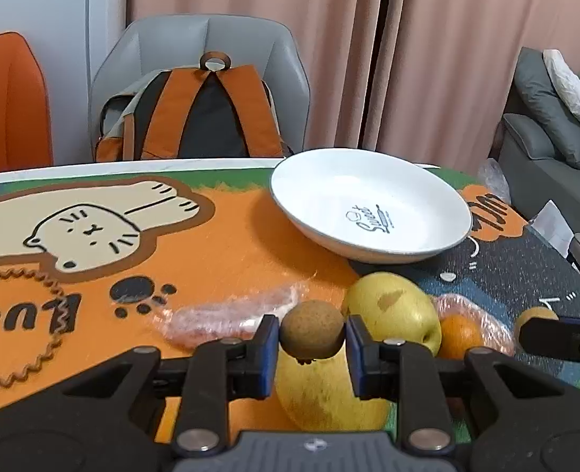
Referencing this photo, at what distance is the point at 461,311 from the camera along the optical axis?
0.276m

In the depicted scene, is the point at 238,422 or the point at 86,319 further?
the point at 86,319

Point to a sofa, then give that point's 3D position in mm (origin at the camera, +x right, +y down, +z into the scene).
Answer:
(557, 131), at (1339, -524, 1601)

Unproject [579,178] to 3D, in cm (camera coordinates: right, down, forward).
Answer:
(138.3, -27.4, 151.1)

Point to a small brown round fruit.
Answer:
(312, 331)

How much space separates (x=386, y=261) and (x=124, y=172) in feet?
1.070

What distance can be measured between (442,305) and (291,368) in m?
0.148

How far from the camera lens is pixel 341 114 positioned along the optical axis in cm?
161.1

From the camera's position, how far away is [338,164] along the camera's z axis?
0.450 m

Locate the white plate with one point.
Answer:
[318,190]

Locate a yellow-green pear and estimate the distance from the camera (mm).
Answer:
(395, 309), 223 mm

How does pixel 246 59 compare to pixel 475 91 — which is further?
pixel 475 91

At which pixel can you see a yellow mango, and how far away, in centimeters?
(318, 399), 18.3 centimeters

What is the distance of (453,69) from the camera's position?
5.200 feet

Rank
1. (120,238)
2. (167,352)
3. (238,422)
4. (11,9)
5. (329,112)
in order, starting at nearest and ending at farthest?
1. (238,422)
2. (167,352)
3. (120,238)
4. (11,9)
5. (329,112)

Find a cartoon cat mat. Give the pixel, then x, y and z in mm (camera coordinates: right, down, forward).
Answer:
(223, 259), at (-57, 20, 337)

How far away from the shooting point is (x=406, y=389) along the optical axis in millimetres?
78

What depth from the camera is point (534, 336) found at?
0.156 m

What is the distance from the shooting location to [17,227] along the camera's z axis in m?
0.339

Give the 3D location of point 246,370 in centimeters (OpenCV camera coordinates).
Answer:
(-1.2, 3.6, 10.1)

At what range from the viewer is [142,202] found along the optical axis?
0.397m

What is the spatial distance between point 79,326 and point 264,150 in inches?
20.00

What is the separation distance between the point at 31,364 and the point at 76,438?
217 mm
